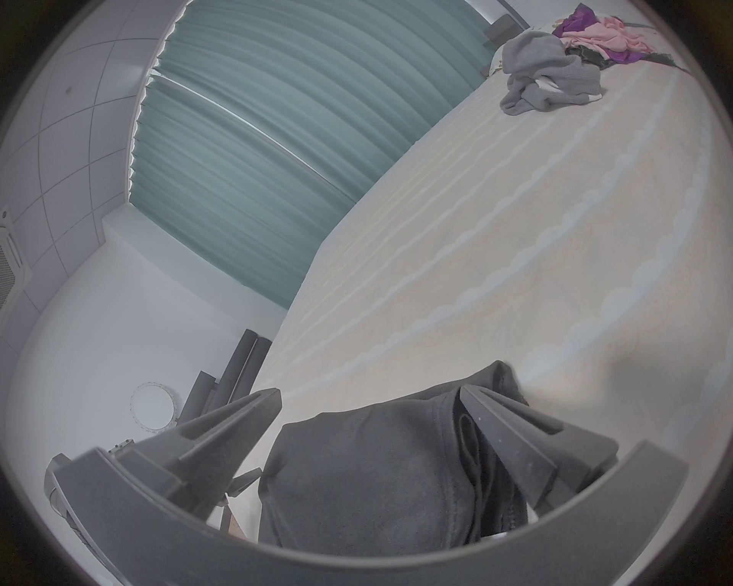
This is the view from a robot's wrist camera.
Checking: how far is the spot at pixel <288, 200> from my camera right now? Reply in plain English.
The image puts the spot at pixel <288, 200> at a depth of 148.4 centimeters.

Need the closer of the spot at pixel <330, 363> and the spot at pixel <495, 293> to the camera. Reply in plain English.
From the camera's viewpoint, the closer of the spot at pixel <330, 363> and the spot at pixel <495, 293> is the spot at pixel <495, 293>.

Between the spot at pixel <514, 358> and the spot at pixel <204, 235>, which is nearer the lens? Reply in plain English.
Between the spot at pixel <204, 235> and the spot at pixel <514, 358>, the one closer to the camera is the spot at pixel <514, 358>.

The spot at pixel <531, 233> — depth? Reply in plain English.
Along the camera's viewing axis, the spot at pixel <531, 233> is 13.0 centimeters out.

